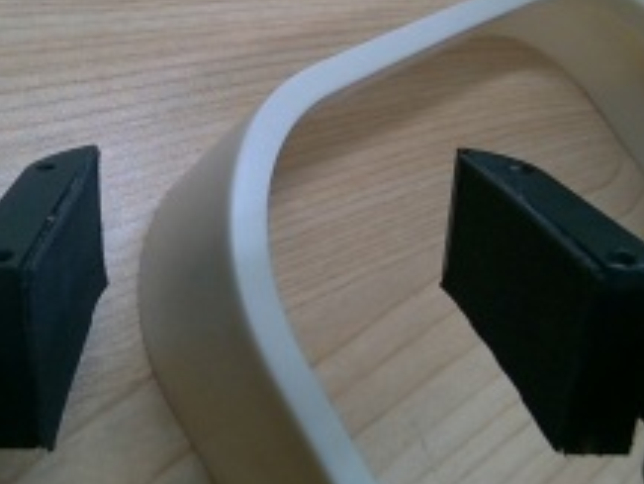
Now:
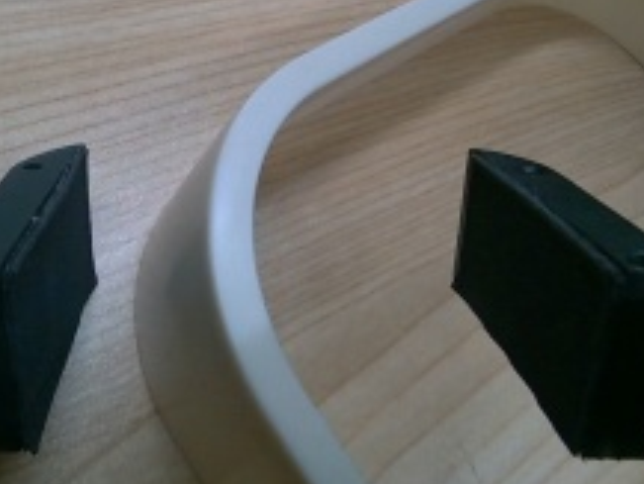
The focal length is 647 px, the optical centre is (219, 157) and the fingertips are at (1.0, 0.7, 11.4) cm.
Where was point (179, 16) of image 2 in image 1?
[189, 14]
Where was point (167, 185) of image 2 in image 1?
[172, 171]
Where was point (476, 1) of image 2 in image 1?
[464, 29]
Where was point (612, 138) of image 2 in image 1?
[562, 163]
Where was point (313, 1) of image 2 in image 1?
[310, 12]
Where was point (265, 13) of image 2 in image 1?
[267, 19]
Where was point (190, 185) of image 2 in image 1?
[200, 173]
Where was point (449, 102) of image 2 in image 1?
[425, 117]
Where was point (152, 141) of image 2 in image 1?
[160, 129]
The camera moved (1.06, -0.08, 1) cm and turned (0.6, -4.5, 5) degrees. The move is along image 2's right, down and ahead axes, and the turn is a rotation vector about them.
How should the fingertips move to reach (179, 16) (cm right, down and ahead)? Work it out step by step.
In image 1: (189, 14)
Lens distortion: small
With the camera's turn undone = (189, 14) rotated by (-0.6, 4.5, -5) degrees = (228, 22)
Shift in x = 228 - 179 = 49 px
Pixels from centre = 228 - 219 = 9 px
Depth = (focal length * move right - pixels from centre * move ahead) / shift = (647 * 1.06 - 9 * 1) / 49 = (685.82 - 9) / 49 = 676.82 / 49 = 13.8 cm
Right of the camera = (x - centre x) * depth / focal length = (179 - 219) * 13.8 / 647 = -0.9 cm
Down from the camera = (y - centre y) * depth / focal length = (16 - 157) * 13.8 / 647 = -3.0 cm
From the fingertips = (right, down, depth) - fingertips = (-0.9, -3.0, 13.8) - (1.0, 0.7, 11.4) = (-1.9, -3.7, 2.4) cm
Is that point where the fingertips would close? no
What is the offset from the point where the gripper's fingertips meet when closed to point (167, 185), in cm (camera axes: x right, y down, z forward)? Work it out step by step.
In image 1: (172, 171)
Lens distortion: small
With the camera's turn undone = (172, 171) rotated by (-0.6, 4.5, -5) degrees = (225, 180)
Shift in x = 225 - 167 = 58 px
Pixels from centre = 225 - 219 = 6 px
Depth = (focal length * move right - pixels from centre * move ahead) / shift = (647 * 1.06 - 6 * 1) / 58 = (685.82 - 6) / 58 = 679.82 / 58 = 11.7 cm
Right of the camera = (x - centre x) * depth / focal length = (167 - 219) * 11.7 / 647 = -0.9 cm
Down from the camera = (y - centre y) * depth / focal length = (185 - 157) * 11.7 / 647 = 0.5 cm
From the fingertips = (right, down, depth) - fingertips = (-0.9, 0.5, 11.7) - (1.0, 0.7, 11.4) = (-1.9, -0.2, 0.3) cm
Is that point where the fingertips would close? yes
